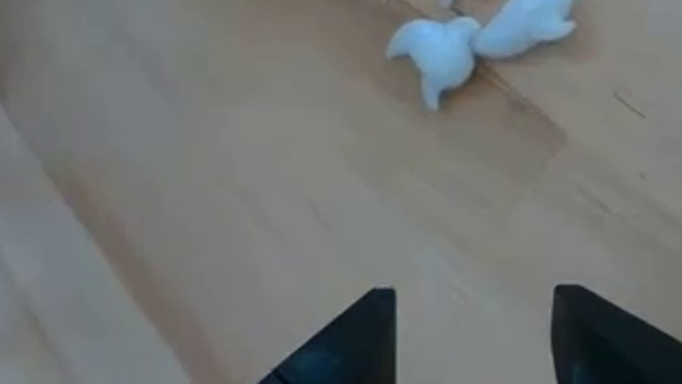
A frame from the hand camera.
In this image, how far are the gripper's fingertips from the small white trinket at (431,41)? 95 mm
